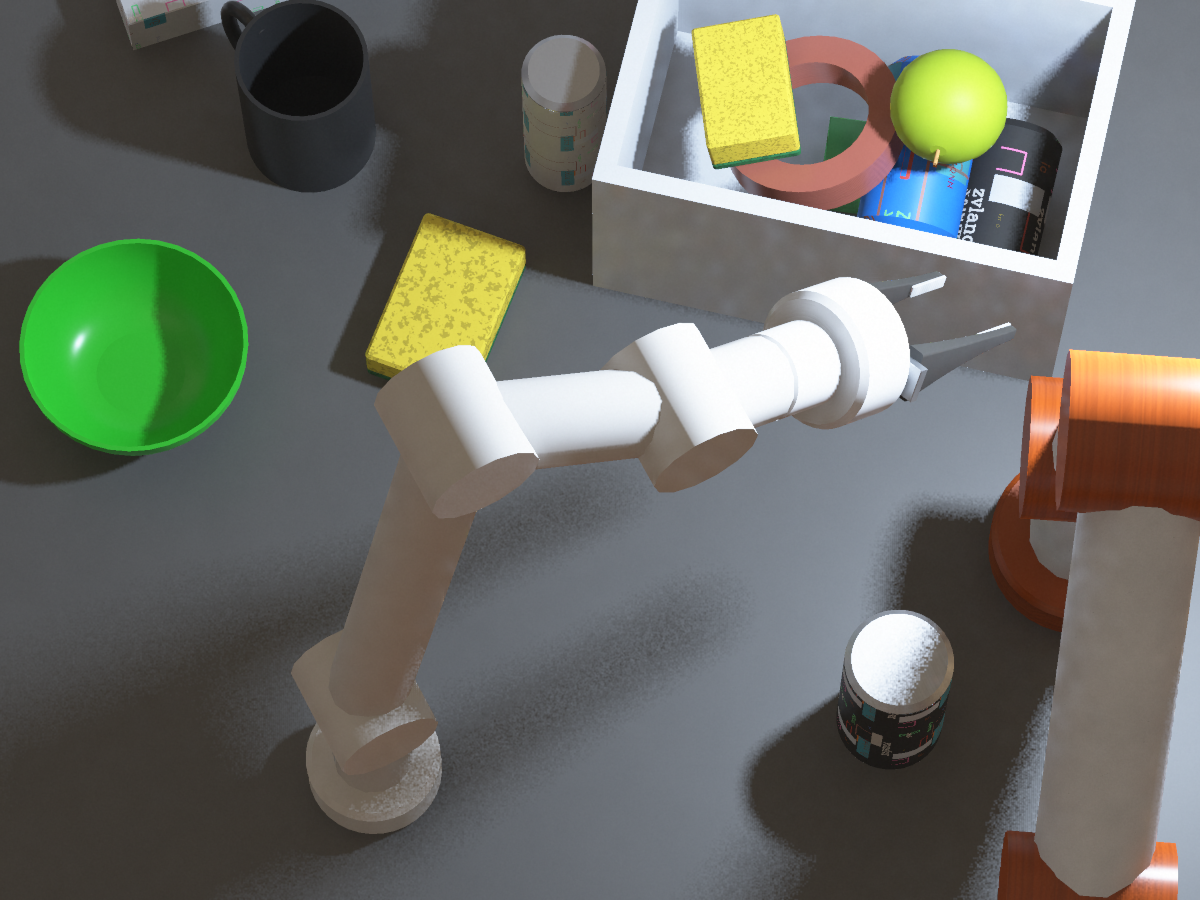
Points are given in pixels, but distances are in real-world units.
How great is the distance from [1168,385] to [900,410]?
59.4cm

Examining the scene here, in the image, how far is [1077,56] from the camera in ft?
10.465

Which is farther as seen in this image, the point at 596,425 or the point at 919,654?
the point at 919,654

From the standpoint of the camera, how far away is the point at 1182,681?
3.138 meters

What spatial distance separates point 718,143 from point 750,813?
41.5cm

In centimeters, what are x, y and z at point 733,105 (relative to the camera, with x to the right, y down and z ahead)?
(8.3, -21.4, 311.8)

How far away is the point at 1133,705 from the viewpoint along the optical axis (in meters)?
2.671

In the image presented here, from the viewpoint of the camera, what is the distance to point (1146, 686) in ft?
8.760

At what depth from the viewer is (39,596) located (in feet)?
10.365

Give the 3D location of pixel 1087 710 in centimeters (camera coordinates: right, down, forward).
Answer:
(26.0, 13.9, 267.9)

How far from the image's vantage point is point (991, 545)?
10.305 feet

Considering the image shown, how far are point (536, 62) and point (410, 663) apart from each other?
17.77 inches

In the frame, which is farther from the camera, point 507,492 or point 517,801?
point 517,801

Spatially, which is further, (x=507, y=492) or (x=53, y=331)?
(x=53, y=331)

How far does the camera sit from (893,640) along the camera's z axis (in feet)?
9.906

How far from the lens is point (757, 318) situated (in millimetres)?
3219

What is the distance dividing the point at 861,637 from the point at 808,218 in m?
0.259
